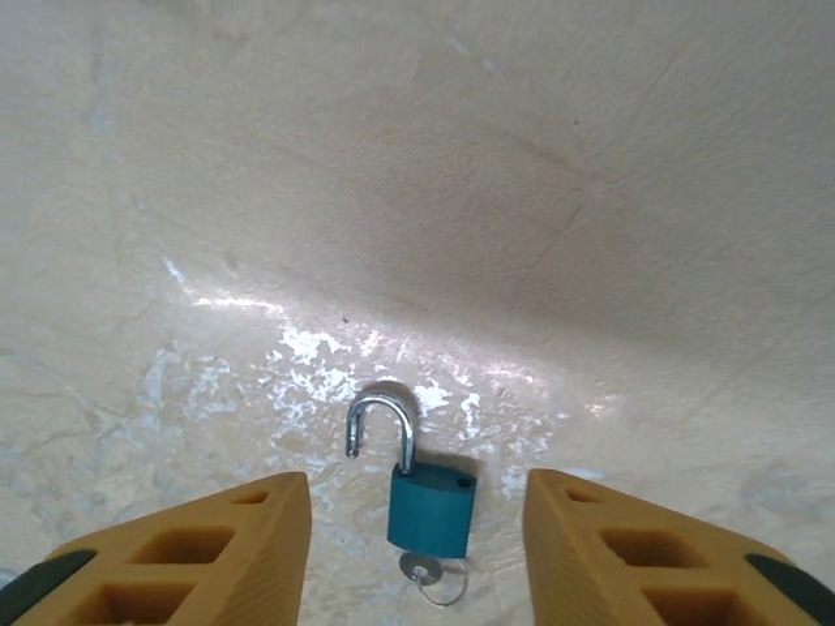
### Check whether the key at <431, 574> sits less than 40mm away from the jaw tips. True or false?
false

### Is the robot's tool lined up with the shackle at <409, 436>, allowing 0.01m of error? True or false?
false

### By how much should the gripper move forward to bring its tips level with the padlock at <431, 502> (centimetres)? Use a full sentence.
Along the tool axis, the padlock at <431, 502> sits beyond the tool tip by 4cm.

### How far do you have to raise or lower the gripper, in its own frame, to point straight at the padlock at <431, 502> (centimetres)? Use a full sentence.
The TCP, moving up or down in the tool frame to center on the padlock at <431, 502>, needs to go 4cm down.

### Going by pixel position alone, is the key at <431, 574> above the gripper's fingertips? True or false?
False.

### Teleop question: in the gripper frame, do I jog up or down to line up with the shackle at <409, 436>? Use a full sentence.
For pointing at the shackle at <409, 436>, the required vertical shift in the gripper frame is down.

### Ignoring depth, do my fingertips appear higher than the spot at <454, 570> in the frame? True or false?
True.

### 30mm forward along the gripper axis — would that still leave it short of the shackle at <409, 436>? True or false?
true

